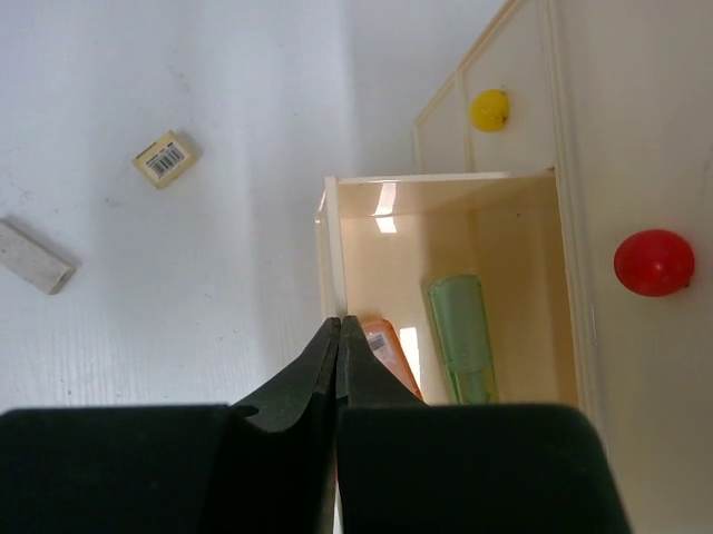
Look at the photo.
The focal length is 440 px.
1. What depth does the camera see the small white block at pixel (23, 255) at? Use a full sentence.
The estimated depth of the small white block at pixel (23, 255) from the camera is 10.4 in.
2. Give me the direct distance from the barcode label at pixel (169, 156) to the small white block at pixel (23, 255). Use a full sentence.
The barcode label at pixel (169, 156) and the small white block at pixel (23, 255) sit about 4.2 in from each other.
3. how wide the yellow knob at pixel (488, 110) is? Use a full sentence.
Width-wise, the yellow knob at pixel (488, 110) comes in at 0.7 in.
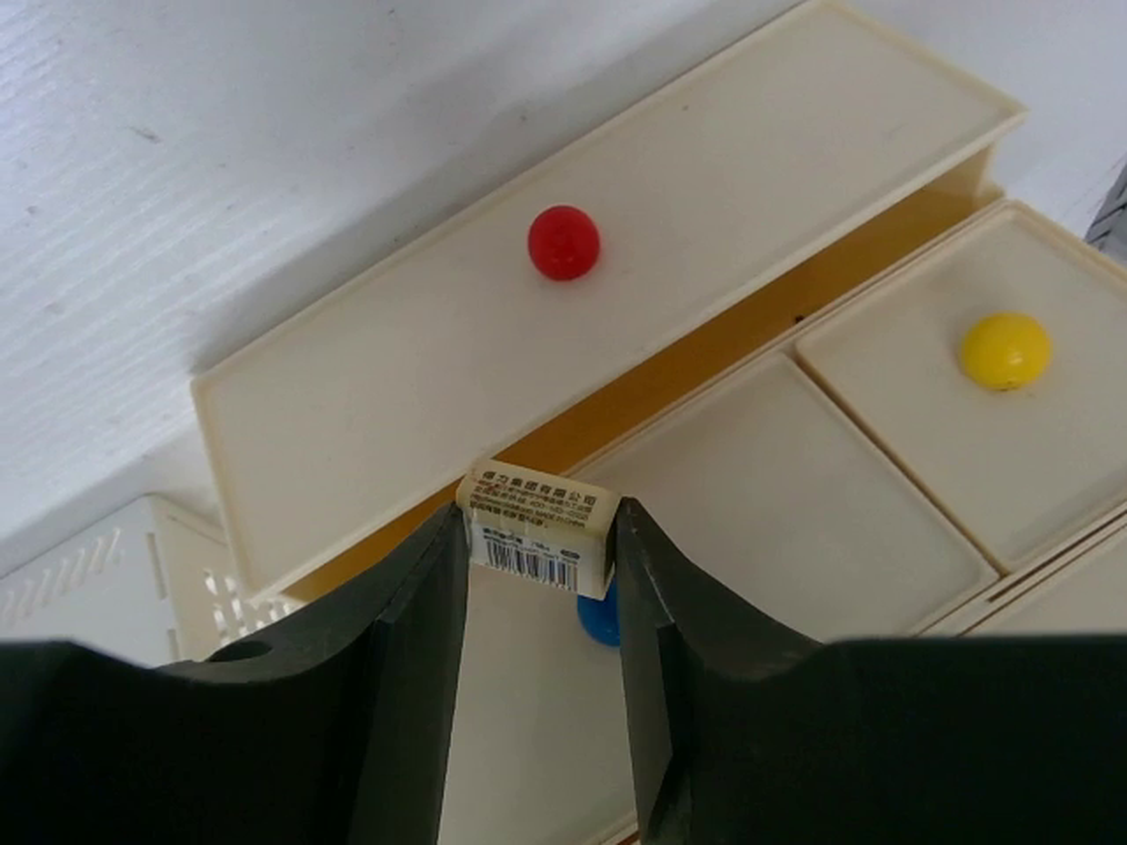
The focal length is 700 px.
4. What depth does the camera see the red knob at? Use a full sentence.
The estimated depth of the red knob from the camera is 7.0 in.
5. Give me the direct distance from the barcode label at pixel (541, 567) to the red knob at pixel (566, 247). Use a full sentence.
The barcode label at pixel (541, 567) and the red knob at pixel (566, 247) sit about 3.2 in from each other.
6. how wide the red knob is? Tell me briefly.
Width-wise, the red knob comes in at 0.7 in.
